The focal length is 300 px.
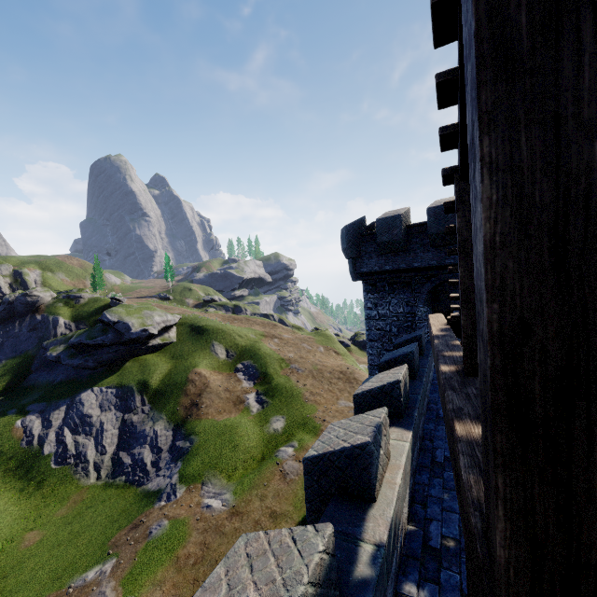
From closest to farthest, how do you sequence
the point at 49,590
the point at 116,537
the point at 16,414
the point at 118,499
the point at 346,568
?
the point at 346,568 < the point at 49,590 < the point at 116,537 < the point at 118,499 < the point at 16,414

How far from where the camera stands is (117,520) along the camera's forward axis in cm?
2448

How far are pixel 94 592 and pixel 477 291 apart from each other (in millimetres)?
26114

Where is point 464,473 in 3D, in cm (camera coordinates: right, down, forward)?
(71, 75, 128)

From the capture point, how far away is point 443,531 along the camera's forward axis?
17.2 feet

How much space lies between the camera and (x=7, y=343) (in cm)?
4834

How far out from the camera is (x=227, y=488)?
77.4 ft

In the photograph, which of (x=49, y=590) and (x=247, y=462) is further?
(x=247, y=462)

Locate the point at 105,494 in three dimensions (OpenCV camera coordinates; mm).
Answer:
(-18351, 18707, 28438)

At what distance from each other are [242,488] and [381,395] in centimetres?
2054

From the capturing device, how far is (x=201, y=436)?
3036 centimetres

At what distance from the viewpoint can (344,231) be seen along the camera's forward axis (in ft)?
54.9

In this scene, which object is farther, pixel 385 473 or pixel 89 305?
pixel 89 305

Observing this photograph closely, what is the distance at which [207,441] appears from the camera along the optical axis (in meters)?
29.4

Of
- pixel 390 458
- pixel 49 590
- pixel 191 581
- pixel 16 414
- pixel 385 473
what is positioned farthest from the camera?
pixel 16 414

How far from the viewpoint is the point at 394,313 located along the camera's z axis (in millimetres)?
16266

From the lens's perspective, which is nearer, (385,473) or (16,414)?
(385,473)

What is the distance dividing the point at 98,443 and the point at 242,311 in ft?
135

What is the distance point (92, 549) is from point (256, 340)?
32.0 m

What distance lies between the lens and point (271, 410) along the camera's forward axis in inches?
1332

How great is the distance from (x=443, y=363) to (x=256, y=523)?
874 inches

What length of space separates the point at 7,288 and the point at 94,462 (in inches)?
1852

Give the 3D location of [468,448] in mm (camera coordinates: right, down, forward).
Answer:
(825, 726, 1447)
